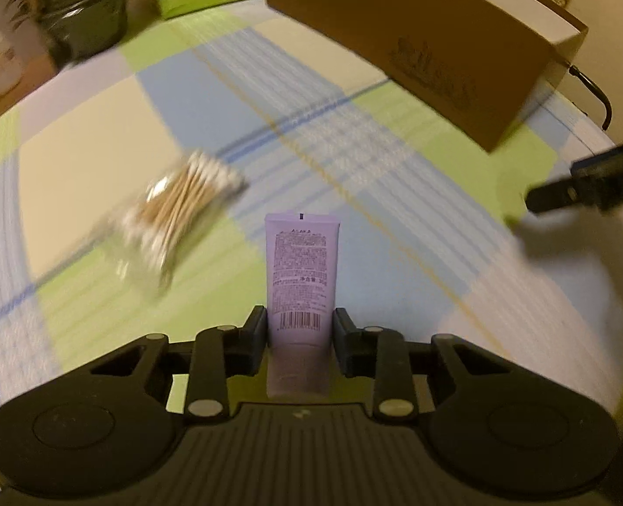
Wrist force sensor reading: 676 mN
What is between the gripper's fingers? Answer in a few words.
A light purple tube

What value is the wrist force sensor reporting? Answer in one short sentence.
The wrist force sensor reads 676 mN.

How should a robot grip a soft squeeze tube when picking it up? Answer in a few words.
Gently, without squeezing out the contents

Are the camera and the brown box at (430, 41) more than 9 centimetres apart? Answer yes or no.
yes

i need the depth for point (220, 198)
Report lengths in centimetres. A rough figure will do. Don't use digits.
twenty centimetres

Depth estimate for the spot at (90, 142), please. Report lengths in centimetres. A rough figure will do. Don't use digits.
twenty-two centimetres

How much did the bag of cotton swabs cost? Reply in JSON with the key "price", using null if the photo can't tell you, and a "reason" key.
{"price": null, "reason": "The photo does not show what the cotton swabs cost."}

